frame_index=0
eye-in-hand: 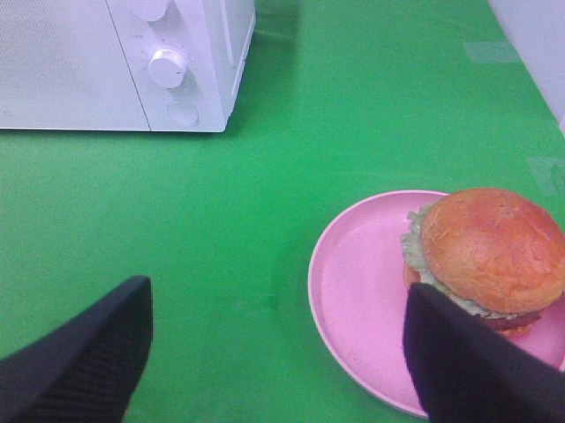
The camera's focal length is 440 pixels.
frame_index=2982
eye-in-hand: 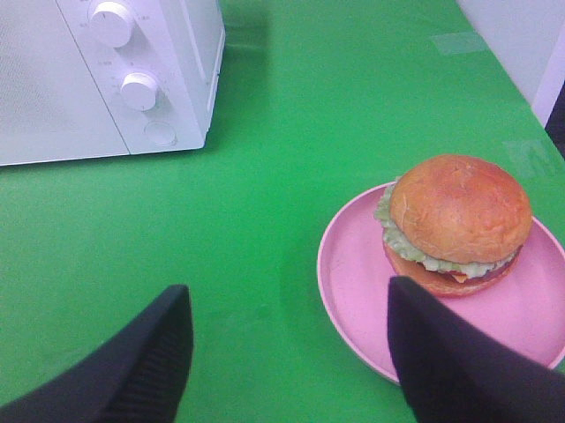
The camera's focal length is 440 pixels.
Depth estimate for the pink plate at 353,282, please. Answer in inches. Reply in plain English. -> About 15.9 inches.
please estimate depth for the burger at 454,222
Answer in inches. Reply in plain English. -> 13.1 inches or so.
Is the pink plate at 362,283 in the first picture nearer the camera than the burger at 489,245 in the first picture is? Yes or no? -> no
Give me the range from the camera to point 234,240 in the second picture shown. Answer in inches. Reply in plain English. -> Point 234,240 in the second picture shown sits about 17.7 inches away.
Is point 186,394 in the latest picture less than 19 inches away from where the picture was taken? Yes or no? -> yes
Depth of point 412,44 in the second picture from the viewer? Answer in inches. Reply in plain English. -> Somewhere near 26.4 inches.
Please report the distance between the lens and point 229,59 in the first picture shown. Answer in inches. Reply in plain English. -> It's about 20.6 inches away.
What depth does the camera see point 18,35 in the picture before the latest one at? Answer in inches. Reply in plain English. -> Around 17.6 inches.
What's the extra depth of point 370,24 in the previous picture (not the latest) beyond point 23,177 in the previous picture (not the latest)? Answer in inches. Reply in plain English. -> 7.3 inches, approximately.
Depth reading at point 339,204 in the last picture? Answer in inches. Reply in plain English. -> Point 339,204 in the last picture sits about 18.5 inches away.
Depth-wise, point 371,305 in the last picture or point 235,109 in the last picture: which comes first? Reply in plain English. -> Point 371,305 in the last picture is the nearer one.
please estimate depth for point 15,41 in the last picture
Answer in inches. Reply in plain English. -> It's 16.9 inches away.
